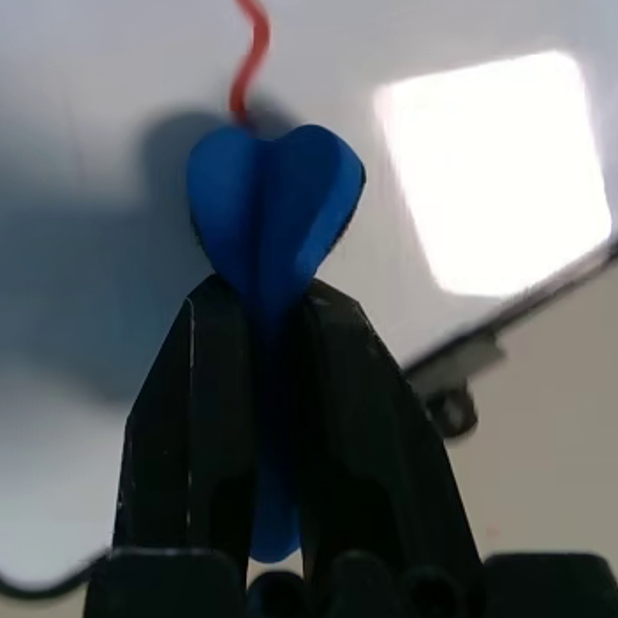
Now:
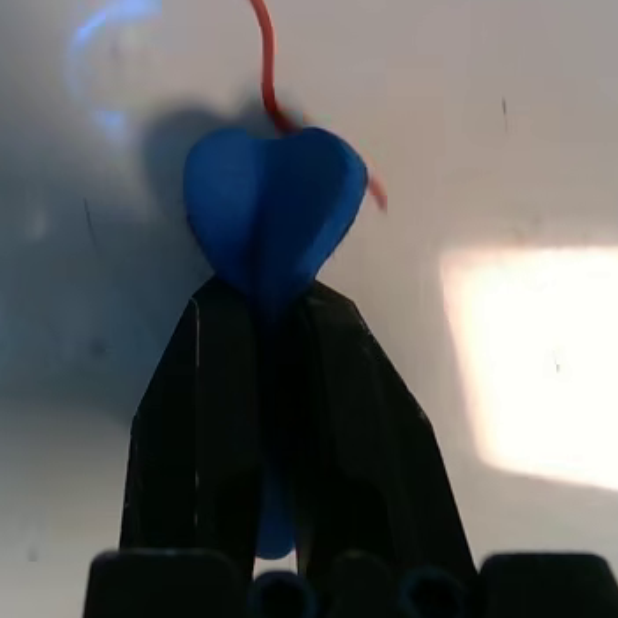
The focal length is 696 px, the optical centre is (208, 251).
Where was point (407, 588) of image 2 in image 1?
on the gripper
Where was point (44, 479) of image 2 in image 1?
out of view
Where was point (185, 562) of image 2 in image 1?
on the gripper
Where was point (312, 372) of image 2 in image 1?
on the gripper
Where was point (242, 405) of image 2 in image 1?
on the gripper
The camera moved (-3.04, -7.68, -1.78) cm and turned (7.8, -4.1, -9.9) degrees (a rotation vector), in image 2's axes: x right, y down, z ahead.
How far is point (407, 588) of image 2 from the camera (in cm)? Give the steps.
Match in image 1: it moves with the camera, so can't triangulate
Depth by eye ≈ 6.2 cm
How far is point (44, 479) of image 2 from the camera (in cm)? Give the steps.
Match in image 1: out of view, so can't triangulate
Depth by eye ≈ 14.4 cm
